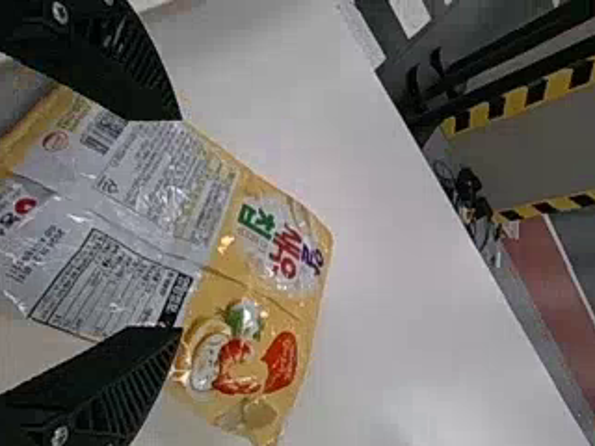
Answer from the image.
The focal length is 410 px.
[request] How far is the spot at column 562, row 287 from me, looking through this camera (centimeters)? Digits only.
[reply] 309.1
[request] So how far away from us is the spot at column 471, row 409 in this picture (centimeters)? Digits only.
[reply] 52.4
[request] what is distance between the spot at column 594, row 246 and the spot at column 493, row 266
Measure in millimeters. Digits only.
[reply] 2800
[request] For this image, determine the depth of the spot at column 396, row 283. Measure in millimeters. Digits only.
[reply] 451
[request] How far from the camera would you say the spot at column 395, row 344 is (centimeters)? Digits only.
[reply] 44.4
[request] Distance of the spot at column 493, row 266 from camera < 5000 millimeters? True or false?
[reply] true
